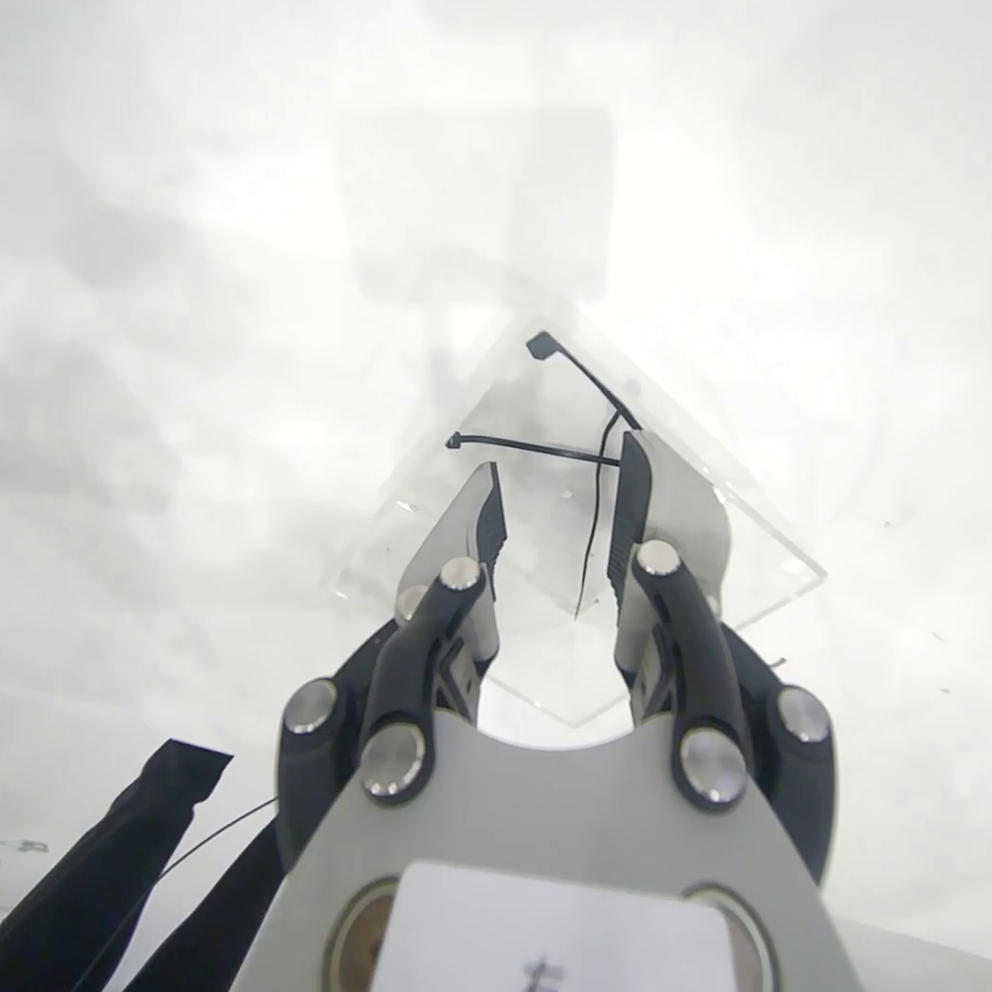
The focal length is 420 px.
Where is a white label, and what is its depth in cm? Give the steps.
Location: (464, 928)
Edges: (388, 926), (726, 926)
Size in the image = 726 − 388 = 338 px
True size ≈ 3.8 cm
Depth = focal length × true size / size in the image = 420 × 3.8 / 338 = 4.7 cm
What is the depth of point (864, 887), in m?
0.266
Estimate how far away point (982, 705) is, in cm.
17.9
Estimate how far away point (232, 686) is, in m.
0.204
